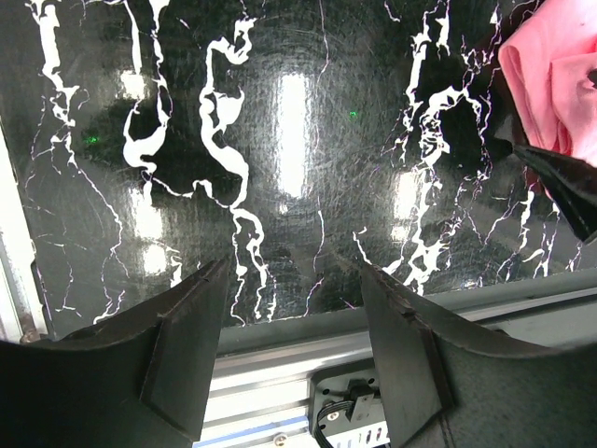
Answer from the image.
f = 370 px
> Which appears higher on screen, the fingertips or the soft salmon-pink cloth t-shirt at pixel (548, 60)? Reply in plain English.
In the photo, the soft salmon-pink cloth t-shirt at pixel (548, 60) appears higher than the fingertips.
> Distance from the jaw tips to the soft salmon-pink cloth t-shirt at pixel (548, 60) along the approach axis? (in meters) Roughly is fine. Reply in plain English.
Looking down the gripper's axis, the fingertips are behind the soft salmon-pink cloth t-shirt at pixel (548, 60) by 0.15 m.
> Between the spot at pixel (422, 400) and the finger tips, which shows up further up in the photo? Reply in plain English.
In the photo, the finger tips appear further up.
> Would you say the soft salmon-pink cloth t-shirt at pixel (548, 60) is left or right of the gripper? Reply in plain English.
To center on the soft salmon-pink cloth t-shirt at pixel (548, 60), the arm must translate right.
